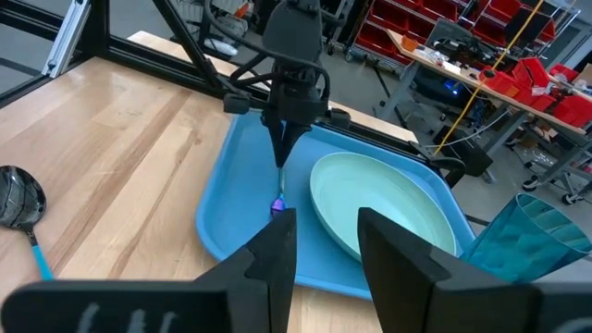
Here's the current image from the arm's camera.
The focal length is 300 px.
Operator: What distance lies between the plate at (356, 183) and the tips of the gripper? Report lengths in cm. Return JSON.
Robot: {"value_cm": 41.7}
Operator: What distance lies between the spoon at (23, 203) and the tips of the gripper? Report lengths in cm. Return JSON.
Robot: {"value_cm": 30.4}
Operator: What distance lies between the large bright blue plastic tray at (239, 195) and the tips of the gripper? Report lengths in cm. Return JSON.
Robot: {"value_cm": 30.7}
